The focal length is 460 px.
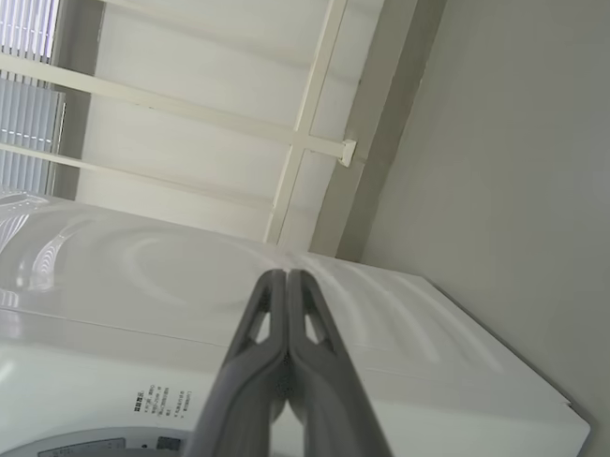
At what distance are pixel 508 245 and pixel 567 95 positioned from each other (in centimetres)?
23.8

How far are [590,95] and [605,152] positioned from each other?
9.8 cm

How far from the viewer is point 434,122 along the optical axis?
3.592ft

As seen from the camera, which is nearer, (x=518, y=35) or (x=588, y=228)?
(x=588, y=228)

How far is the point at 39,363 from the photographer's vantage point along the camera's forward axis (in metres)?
0.359

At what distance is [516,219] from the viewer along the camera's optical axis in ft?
2.497

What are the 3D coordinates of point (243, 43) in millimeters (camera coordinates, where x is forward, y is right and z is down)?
(1185, -160, -471)

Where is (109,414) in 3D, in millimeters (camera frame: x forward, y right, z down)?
(379, -168, 160)

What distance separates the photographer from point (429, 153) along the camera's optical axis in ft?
3.578

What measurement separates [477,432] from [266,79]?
1018mm

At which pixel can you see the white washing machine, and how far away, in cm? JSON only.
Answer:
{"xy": [50, 360], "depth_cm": 36.0}

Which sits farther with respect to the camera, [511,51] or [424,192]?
[424,192]

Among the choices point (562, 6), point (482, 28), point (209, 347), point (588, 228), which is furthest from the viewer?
point (482, 28)

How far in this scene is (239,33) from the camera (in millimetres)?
1173

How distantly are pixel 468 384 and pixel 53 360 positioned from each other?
0.419 m

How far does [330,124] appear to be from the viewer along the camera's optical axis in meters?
1.334

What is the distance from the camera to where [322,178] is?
4.283 ft

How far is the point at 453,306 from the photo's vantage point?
78.0 cm
